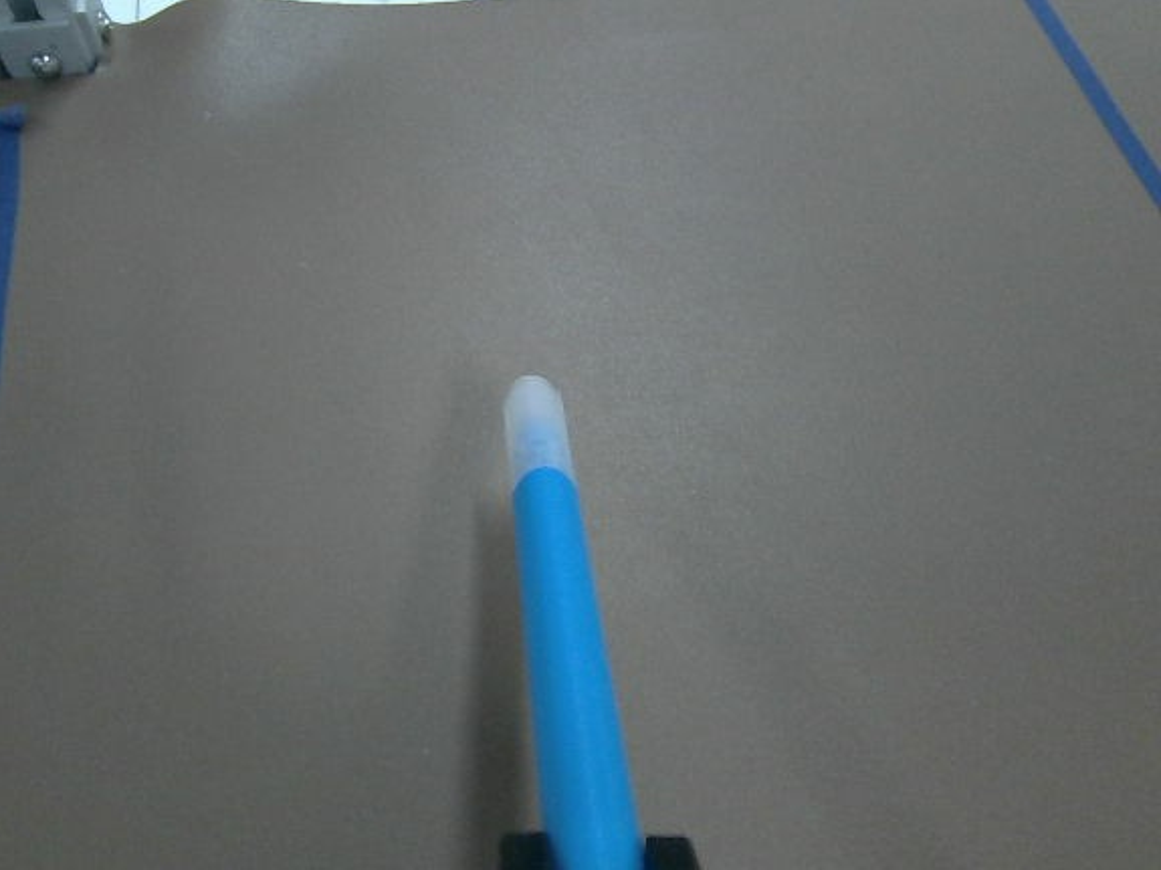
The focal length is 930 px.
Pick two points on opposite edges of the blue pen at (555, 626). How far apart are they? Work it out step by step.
Real size ≈ 1.5 cm
Edges: (526, 632), (597, 619)
Size in pixels = √((597 - 526)² + (632 - 619)²) = 72 px
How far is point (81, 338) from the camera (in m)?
0.28
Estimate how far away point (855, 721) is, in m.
0.24
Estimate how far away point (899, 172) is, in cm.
33.5
